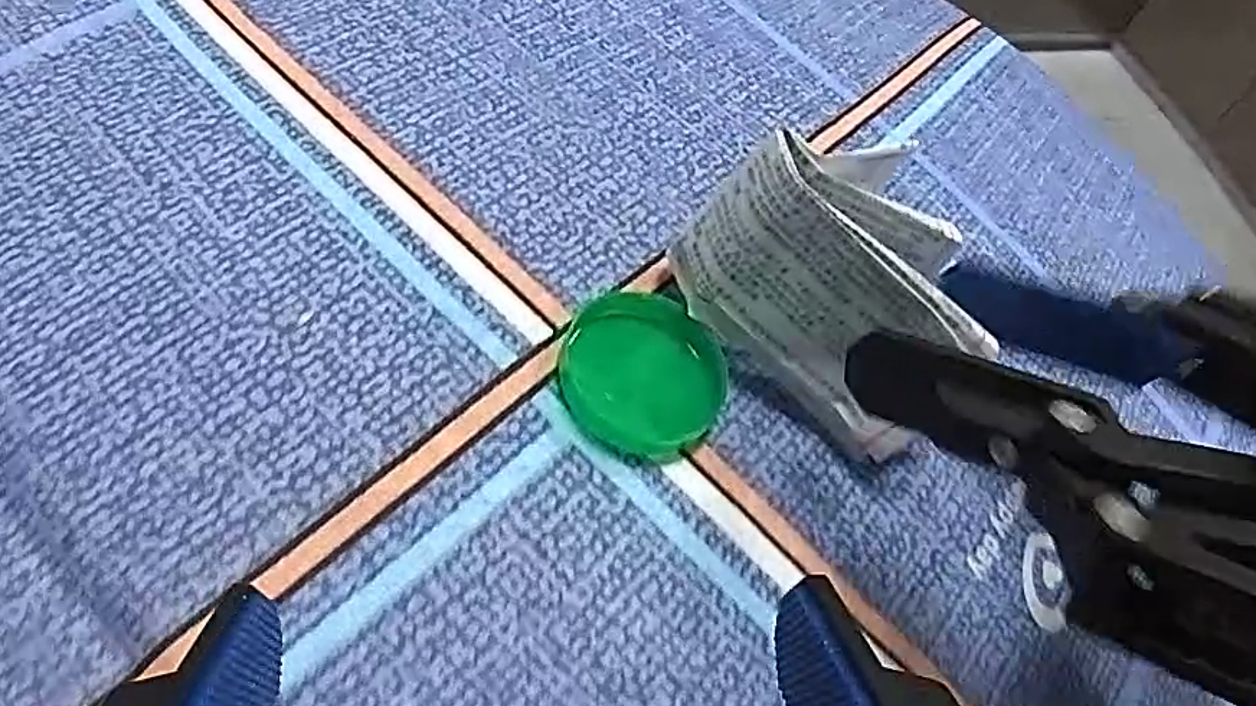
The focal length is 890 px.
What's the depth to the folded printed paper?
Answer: 0.179 meters
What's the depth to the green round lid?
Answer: 0.197 meters
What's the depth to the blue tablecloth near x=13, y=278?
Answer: 0.170 meters
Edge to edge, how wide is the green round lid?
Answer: 0.040 meters
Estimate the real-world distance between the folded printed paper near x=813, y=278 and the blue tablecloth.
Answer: 0.174 meters
